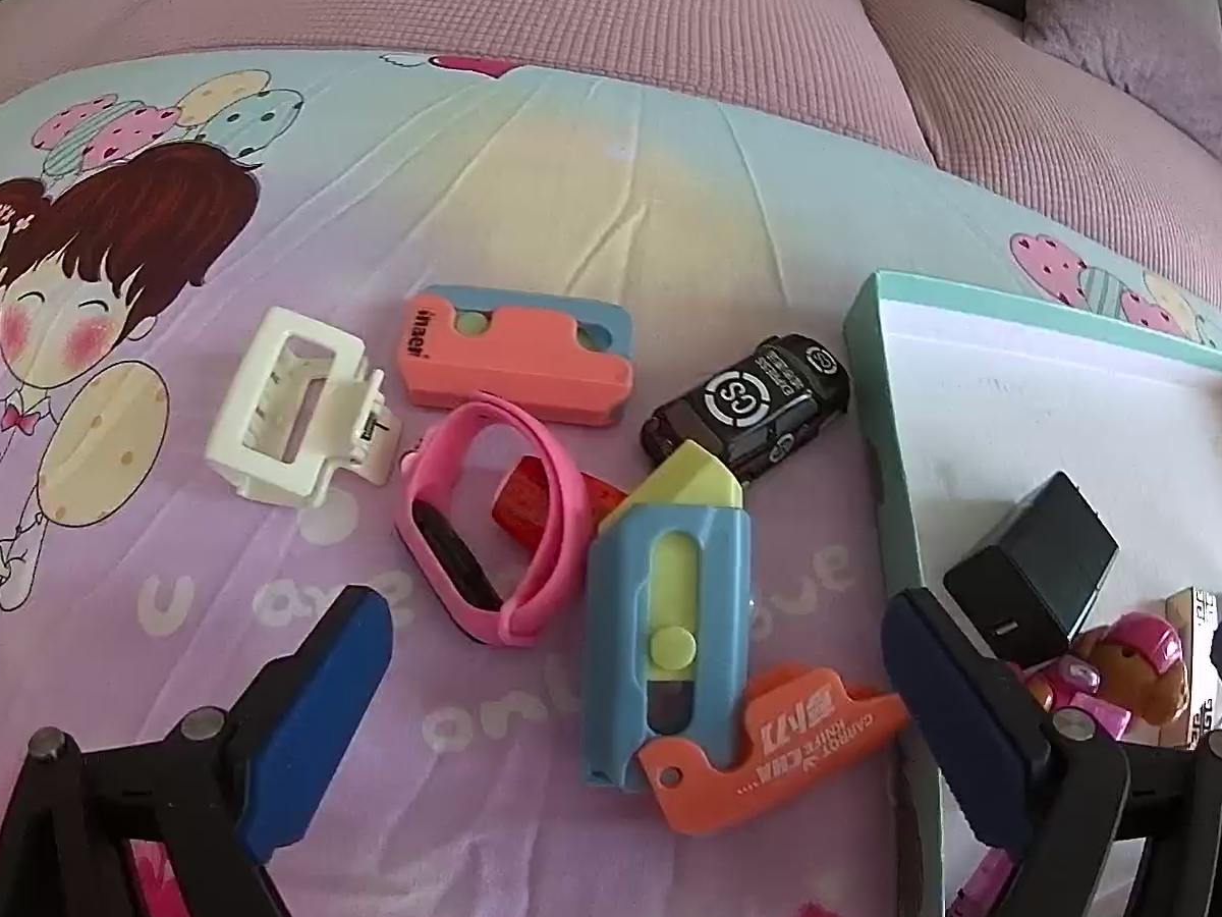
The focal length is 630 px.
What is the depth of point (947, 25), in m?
0.518
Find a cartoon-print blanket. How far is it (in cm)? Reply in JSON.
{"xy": [491, 898], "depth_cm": 11.9}
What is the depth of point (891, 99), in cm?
39.0
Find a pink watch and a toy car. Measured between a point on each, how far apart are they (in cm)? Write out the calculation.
Pink watch: pixel (508, 622), depth: about 13.9 cm
Toy car: pixel (757, 411), depth: about 17.1 cm
Gap in the image plane: about 8.1 cm
Depth gap = 17.1 - 13.9 = 3.2 cm
Straight-line distance = sqrt(gap in the image plane^2 + depth gap^2) = sqrt(8.1^2 + 3.2^2) = 8.7 cm
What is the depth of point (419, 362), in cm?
17.2
